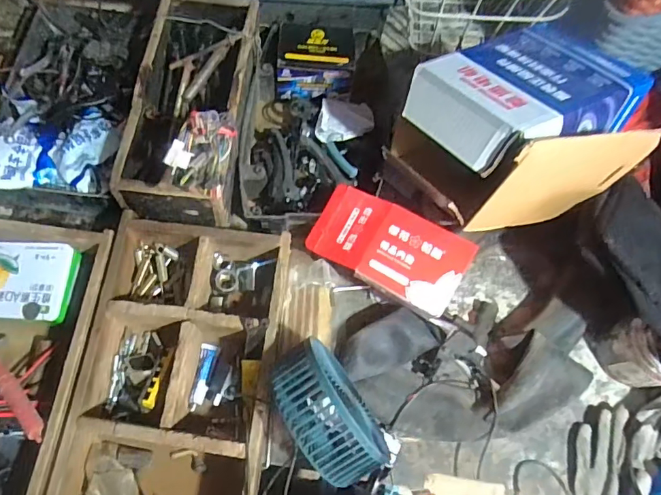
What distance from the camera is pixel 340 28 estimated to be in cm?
84.9

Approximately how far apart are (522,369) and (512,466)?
0.132 metres

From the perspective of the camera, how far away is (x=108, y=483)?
584 millimetres

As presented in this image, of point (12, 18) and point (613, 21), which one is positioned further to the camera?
point (12, 18)

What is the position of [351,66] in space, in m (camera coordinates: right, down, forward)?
(0.032, -0.297, 0.805)

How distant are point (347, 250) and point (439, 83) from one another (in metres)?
0.235

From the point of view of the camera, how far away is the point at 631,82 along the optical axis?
2.078 feet

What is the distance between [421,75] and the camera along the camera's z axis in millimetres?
620

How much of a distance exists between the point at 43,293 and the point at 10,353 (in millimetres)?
117

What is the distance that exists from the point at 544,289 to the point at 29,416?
0.744 meters

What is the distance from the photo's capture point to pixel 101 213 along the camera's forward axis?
743mm

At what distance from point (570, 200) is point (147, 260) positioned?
592 millimetres

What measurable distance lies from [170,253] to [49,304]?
0.178 metres

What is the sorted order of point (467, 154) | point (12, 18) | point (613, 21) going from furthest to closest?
1. point (12, 18)
2. point (613, 21)
3. point (467, 154)

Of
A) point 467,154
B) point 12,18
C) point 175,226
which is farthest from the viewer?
point 12,18

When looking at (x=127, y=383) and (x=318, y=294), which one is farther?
(x=318, y=294)

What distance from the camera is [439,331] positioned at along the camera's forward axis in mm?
709

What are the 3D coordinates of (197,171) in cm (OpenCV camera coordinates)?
(-16.8, -9.7, 59.6)

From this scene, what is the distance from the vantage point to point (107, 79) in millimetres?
751

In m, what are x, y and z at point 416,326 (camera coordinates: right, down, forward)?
(0.118, 0.111, 0.699)

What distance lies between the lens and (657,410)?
0.707 meters

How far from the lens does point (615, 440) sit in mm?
688

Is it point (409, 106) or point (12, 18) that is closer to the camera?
point (409, 106)
